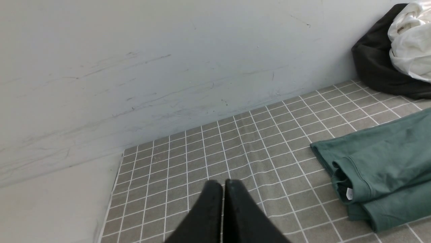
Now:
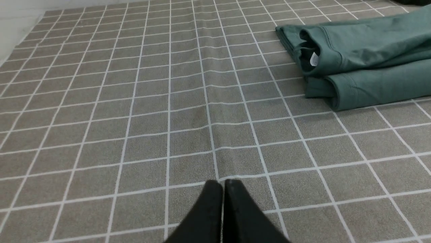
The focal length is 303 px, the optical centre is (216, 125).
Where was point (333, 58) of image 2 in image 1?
[364, 190]
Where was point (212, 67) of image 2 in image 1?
[268, 195]
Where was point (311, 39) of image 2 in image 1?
[343, 172]
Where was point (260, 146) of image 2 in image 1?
out of view
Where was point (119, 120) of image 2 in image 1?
out of view
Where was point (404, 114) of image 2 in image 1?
out of view
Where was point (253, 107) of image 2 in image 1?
[310, 235]
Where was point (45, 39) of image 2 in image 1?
[132, 181]
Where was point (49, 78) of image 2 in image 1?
[147, 222]
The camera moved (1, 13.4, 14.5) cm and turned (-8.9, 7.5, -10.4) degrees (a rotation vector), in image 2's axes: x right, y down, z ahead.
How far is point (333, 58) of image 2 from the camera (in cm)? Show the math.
Same point in image 1: (364, 190)
Lens distortion: small
With the camera's turn undone = (364, 190) rotated by (8.9, -7.5, 10.4) degrees = (306, 160)
Parallax in y = 160 - 58 = 102 px
Pixels from centre = 160 - 125 = 35 px
Depth = (focal length × move down - pixels from centre × move ahead) / parallax = (303 × 13.4 - 35 × 14.5) / 102 = (4060.2 - 507.5) / 102 = 3552.7 / 102 = 34.8 cm
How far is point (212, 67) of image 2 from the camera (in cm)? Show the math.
Same point in image 1: (268, 195)
Lens distortion: small
With the camera's turn undone = (268, 195) rotated by (8.9, -7.5, 10.4) degrees = (218, 151)
Parallax in y = 151 - 67 = 84 px
Pixels from centre = 151 - 125 = 26 px
Depth = (focal length × move down - pixels from centre × move ahead) / parallax = (303 × 13.4 - 26 × 14.5) / 84 = (4060.2 - 377) / 84 = 3683.2 / 84 = 43.8 cm
